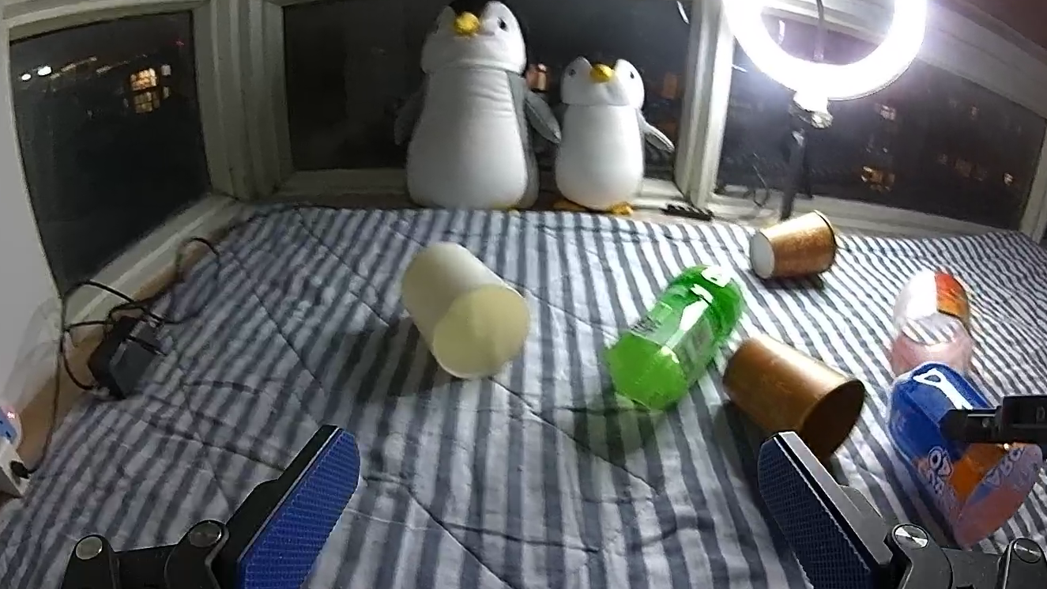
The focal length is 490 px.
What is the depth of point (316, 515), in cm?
8.6
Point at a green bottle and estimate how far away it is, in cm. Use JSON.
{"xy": [673, 341], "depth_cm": 31.3}
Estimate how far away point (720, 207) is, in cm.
73.1
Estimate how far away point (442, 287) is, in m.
0.337
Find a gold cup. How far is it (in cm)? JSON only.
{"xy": [778, 384], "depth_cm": 28.1}
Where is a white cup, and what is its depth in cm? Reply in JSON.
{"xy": [471, 320], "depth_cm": 33.1}
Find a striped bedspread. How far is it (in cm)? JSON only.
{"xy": [559, 570], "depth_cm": 22.1}
